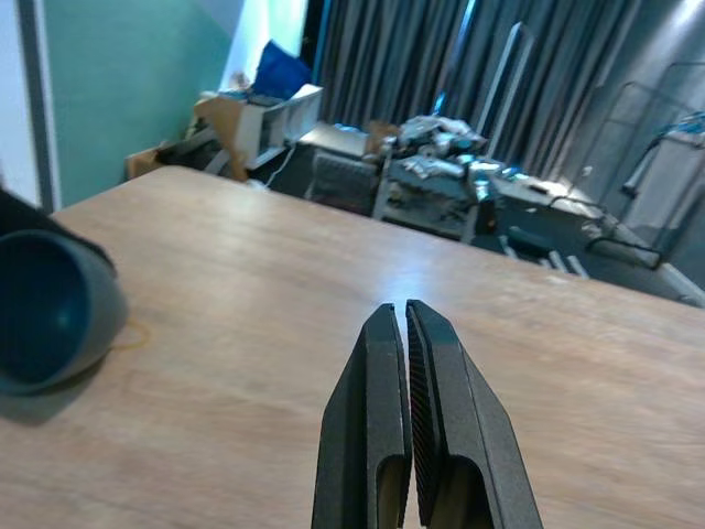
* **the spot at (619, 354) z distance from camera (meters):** 0.492
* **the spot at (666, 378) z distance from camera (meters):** 0.470
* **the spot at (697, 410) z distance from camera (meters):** 0.430
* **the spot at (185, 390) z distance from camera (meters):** 0.302
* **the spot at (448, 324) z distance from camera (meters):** 0.091
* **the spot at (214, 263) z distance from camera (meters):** 0.461
